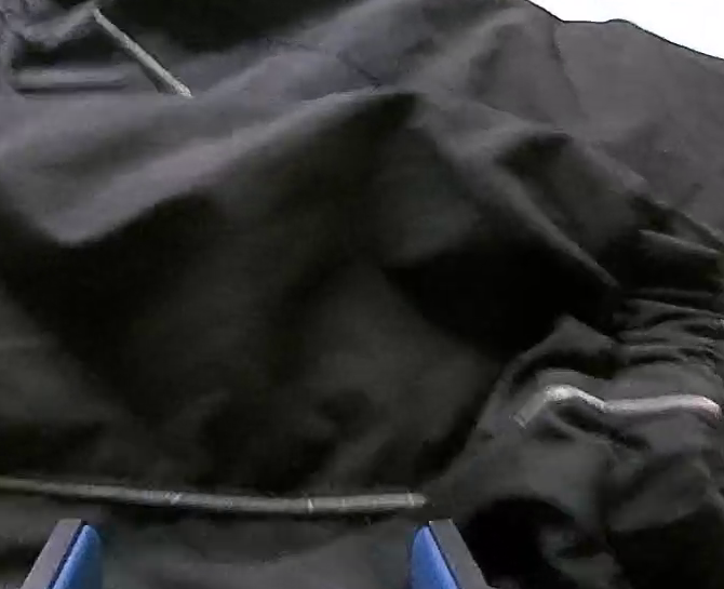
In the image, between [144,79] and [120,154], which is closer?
[120,154]

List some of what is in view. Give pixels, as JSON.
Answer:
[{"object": "elastic cuff", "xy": [644, 399]}]

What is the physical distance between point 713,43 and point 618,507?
0.26m

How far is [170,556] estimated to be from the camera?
0.12 meters

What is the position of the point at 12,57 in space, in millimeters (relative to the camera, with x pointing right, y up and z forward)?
(-128, 94, 216)

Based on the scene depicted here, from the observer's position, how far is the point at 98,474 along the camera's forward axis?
0.13 meters

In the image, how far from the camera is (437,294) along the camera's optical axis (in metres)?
0.16

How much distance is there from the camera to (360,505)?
0.14 m

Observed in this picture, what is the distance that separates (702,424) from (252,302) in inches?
3.97

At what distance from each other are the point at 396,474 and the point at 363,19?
0.16 metres

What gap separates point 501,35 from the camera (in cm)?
22.9

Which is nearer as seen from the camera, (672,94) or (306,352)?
(306,352)

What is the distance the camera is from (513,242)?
15.6cm

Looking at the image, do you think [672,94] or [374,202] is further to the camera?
[672,94]

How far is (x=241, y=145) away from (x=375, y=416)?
6.9cm

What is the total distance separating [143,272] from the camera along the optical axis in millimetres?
139

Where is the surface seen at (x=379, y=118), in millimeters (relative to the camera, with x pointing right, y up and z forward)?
(5, 44, 161)

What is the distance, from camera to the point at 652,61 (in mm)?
232
